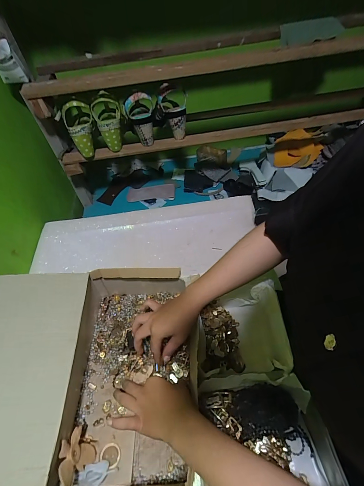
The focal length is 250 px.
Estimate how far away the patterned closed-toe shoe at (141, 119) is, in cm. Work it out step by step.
Edge pixels: (144, 92), (143, 146)
True size parallel to the image plane ≈ 15.4 cm
Size in the image = sqrt((144 - 143)^2 + (146 - 92)^2) = 54 px
Distance from the camera = focal length * true size / size in the image = 250 * 15.4 / 54 = 71.3 cm
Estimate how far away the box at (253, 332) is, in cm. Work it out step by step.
Edge pixels: (273, 270), (304, 412)
True size parallel to the image plane ≈ 27.7 cm
Size in the image = sqrt((304 - 273)^2 + (412 - 270)^2) = 145 px
Distance from the camera = focal length * true size / size in the image = 250 * 27.7 / 145 = 47.8 cm
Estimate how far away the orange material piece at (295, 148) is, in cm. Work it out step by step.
Edge pixels: (273, 147), (323, 147)
True size parallel to the image plane ≈ 18.5 cm
Size in the image = 323 - 273 = 50 px
Distance from the camera = focal length * true size / size in the image = 250 * 18.5 / 50 = 92.5 cm
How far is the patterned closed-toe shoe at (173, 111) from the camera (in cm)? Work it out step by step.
Edge pixels: (174, 86), (175, 139)
True size parallel to the image plane ≈ 15.6 cm
Size in the image = sqrt((175 - 174)^2 + (139 - 86)^2) = 53 px
Distance from the camera = focal length * true size / size in the image = 250 * 15.6 / 53 = 73.6 cm
